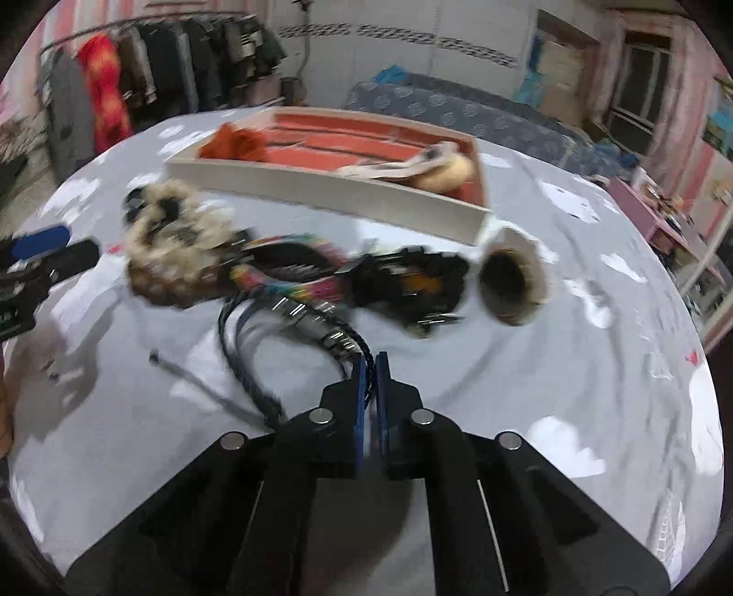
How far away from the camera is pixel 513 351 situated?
14.6 cm

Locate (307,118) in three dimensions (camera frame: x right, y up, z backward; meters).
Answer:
(-0.094, 0.277, -0.386)

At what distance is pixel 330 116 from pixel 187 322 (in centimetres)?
37.8

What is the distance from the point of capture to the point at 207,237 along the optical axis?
6.52 inches

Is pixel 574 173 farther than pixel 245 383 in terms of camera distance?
Yes

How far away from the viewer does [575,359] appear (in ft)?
0.464

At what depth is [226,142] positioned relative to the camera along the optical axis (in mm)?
240

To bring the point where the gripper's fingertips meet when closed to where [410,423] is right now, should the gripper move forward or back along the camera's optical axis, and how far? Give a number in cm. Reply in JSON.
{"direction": "back", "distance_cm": 5.4}

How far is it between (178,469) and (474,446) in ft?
0.393

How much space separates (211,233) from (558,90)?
12.770 feet

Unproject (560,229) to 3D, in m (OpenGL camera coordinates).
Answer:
(0.214, 0.068, -0.251)

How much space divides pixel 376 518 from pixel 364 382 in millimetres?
59

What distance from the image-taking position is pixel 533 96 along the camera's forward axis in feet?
7.506

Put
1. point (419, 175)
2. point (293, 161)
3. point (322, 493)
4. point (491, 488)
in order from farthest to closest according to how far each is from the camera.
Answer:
point (293, 161), point (419, 175), point (322, 493), point (491, 488)

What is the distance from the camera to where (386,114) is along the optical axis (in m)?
1.279

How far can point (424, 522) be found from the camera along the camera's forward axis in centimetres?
8.4

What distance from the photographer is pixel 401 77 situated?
2.178 meters

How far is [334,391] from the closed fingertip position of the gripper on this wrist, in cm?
3.8

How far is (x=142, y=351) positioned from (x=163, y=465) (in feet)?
0.218

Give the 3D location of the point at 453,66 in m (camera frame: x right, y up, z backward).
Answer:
(0.999, 2.564, -2.339)

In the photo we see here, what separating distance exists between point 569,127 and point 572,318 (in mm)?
3422

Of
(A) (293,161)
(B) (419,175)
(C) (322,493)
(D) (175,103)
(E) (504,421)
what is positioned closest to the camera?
(C) (322,493)

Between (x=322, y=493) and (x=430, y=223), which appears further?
(x=430, y=223)

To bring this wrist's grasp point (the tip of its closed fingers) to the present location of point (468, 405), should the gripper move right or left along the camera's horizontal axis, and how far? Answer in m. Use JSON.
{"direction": "right", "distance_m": 0.048}

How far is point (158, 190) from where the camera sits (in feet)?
0.507

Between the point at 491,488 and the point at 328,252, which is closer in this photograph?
the point at 491,488

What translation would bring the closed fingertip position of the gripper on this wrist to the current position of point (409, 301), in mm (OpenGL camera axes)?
(21, 31, -13)
